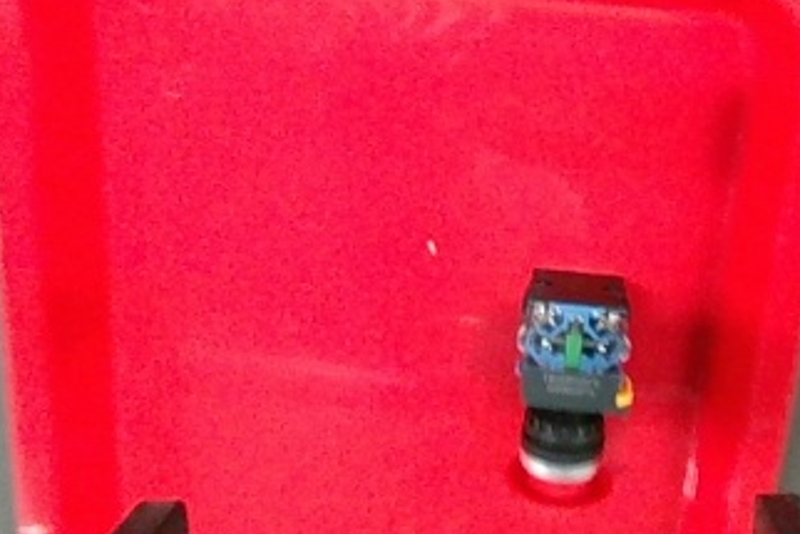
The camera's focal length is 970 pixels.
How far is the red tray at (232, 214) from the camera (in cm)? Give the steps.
Actual size: about 27.1 cm
Edges: (0, 313), (797, 384)
Size in pixels = sqrt((797 - 0)^2 + (384 - 313)^2) = 800 px
Depth = focal length * actual size / size in pixels = 970 * 27.1 / 800 = 32.9 cm
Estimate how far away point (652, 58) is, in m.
0.314
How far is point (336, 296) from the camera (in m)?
0.343
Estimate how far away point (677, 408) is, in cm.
35.3
